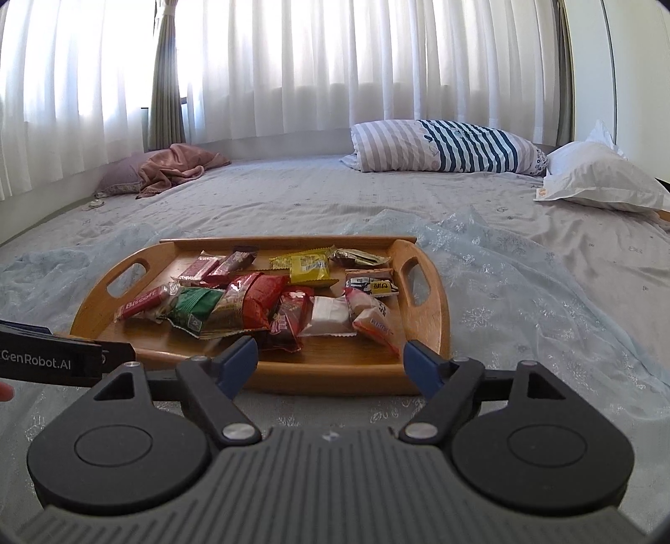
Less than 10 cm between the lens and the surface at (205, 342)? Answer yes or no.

No

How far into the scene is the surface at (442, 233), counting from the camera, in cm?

43.9 cm

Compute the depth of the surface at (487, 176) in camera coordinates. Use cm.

103.9 cm

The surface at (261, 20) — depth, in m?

1.311 m

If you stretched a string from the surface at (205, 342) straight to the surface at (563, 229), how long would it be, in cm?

66.4 cm

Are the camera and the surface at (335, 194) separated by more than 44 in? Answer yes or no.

No

